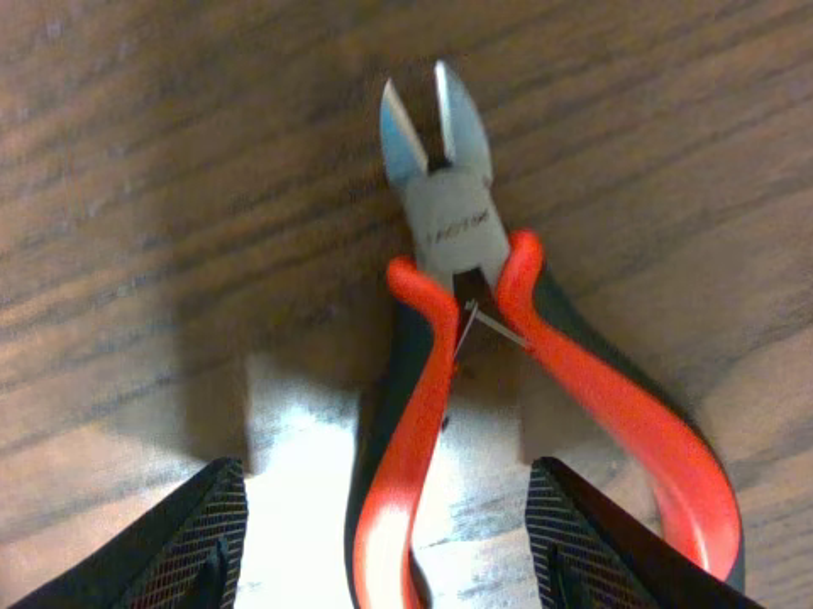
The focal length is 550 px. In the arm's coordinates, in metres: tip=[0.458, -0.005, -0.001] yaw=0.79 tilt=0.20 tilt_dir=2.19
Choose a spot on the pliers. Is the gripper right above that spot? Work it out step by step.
Pliers: at (463, 239)
Going straight down, the gripper lands at: (383, 503)
Error right in the picture ~ 0.012 m
Error up in the picture ~ 0.046 m
Picture right, in the arm's axes = (cos(yaw), sin(yaw)) = (cos(0.79), sin(0.79)) = (0.704, 0.710)
Picture up, in the arm's axes = (-sin(yaw), cos(yaw)) = (-0.710, 0.704)
Move = error right * picture right + error up * picture up = 0.012 * (0.704, 0.710) + 0.046 * (-0.710, 0.704) = (-0.024, 0.041) m
Goal = tip + move = (0.458, -0.005) + (-0.024, 0.041) = (0.434, 0.036) m
Length of the move = sqrt((-0.024)**2 + 0.041**2) = 0.048 m
Lined up (within 0.02 m)? 0.048 >= 0.02, so no
